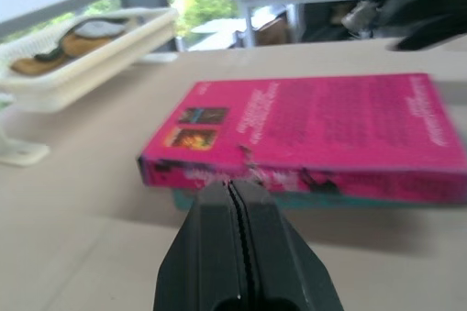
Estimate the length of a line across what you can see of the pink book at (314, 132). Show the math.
Physical span ≈ 22.6 cm
Edge pixels: (161, 124), (461, 140)
Span in the image = √((461 − 161)² + (140 − 124)²) = 300 px
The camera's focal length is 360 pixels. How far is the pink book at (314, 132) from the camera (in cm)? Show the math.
Distance from the camera = focal length × physical span ÷ span in the image = 360 × 22.6 ÷ 300 = 27.1 cm
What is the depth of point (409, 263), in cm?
23.2
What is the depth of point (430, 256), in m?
0.233
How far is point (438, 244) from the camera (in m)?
0.240
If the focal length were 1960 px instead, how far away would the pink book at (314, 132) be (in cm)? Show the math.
Distance from the camera = focal length × physical span ÷ span in the image = 1960 × 22.6 ÷ 300 = 147.7 cm
